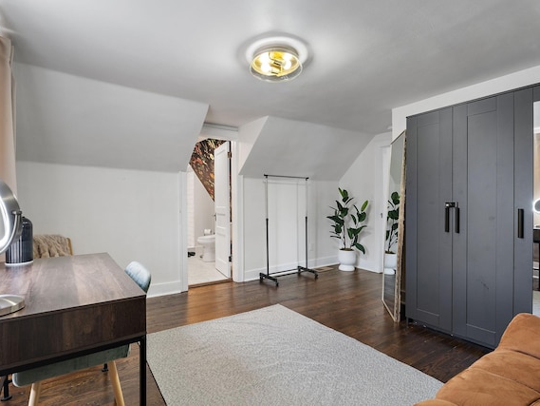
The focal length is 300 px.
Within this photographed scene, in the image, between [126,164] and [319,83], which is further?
[126,164]

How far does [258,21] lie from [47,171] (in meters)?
2.75

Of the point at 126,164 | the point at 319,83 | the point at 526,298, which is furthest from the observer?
the point at 126,164

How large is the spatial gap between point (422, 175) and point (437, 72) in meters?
0.88

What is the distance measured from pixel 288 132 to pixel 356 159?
5.82 feet

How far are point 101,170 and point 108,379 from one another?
7.50 ft

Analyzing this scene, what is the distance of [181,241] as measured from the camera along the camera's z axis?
3.94 metres

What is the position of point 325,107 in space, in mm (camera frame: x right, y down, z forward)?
(655, -1114, 3534)

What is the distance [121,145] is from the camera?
10.7 feet

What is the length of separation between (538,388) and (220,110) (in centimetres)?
340

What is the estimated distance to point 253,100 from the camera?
3.20 metres

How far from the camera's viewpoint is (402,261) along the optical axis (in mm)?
3086

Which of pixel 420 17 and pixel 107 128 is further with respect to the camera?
pixel 107 128

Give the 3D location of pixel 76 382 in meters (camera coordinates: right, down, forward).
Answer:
(-1.29, 1.20, 1.96)

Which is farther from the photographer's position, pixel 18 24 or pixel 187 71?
pixel 187 71

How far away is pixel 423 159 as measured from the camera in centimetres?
284

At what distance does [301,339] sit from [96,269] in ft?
5.80

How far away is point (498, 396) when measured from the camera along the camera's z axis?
105 cm

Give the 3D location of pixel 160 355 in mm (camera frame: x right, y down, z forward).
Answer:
(-846, 1176, 2287)

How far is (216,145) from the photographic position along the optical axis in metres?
5.97

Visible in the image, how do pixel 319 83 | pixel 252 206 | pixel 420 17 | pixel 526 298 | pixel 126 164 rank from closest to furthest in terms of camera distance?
pixel 420 17, pixel 526 298, pixel 319 83, pixel 126 164, pixel 252 206

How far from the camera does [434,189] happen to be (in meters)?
2.76

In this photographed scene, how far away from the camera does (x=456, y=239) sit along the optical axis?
2.62 meters
